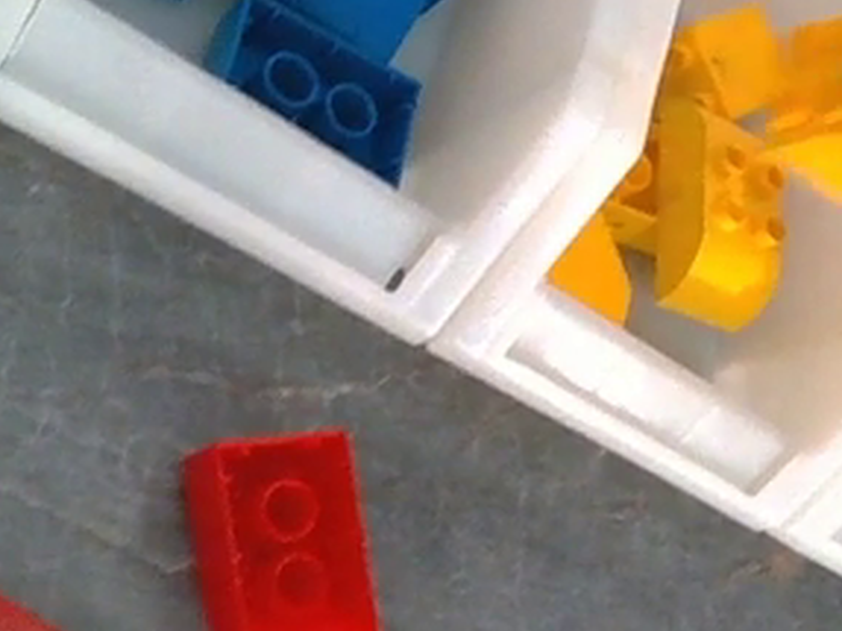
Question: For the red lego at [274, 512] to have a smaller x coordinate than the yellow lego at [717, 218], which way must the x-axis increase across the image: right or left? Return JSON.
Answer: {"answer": "right"}

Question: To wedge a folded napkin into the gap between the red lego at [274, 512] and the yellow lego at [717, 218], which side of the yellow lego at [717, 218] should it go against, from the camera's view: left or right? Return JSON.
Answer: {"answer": "left"}

